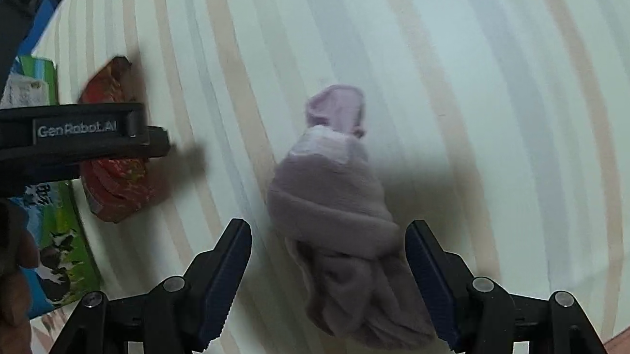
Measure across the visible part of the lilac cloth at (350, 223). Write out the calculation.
Real size: about 4.7 cm
Edge pixels: (287, 243), (389, 212)
Apparent size = sqrt((389 - 287)^2 + (243 - 212)^2) = 107 px
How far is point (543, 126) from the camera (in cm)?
11.5
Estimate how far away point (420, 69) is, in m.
0.13
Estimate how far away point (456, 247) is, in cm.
12.9
